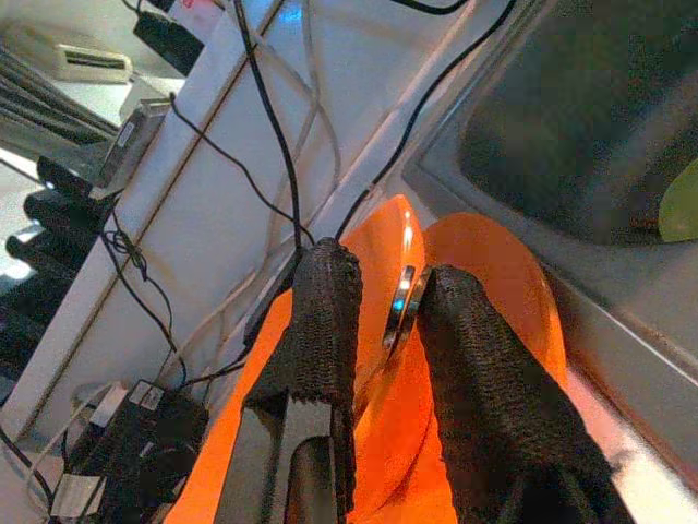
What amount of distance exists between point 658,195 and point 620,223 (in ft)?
0.12

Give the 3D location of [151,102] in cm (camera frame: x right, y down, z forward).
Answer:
(-20.9, -16.8, 45.6)

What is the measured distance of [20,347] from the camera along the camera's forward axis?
0.64 metres

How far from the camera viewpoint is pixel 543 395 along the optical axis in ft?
0.21

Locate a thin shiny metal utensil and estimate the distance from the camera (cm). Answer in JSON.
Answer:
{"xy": [404, 300], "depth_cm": 9.8}

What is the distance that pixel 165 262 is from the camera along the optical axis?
55.0cm

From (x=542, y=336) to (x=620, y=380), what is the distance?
27mm

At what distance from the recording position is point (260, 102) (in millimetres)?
475

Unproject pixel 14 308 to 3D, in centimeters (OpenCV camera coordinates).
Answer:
(-46.9, 6.2, 61.1)

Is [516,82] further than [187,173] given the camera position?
No

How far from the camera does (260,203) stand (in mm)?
524

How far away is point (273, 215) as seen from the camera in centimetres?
53.1

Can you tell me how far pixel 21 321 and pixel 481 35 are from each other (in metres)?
0.70

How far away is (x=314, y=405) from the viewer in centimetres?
6.3

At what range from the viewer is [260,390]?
0.07 meters

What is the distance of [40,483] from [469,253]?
699mm

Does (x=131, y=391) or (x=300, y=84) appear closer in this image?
(x=300, y=84)

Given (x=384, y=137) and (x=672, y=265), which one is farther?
(x=384, y=137)
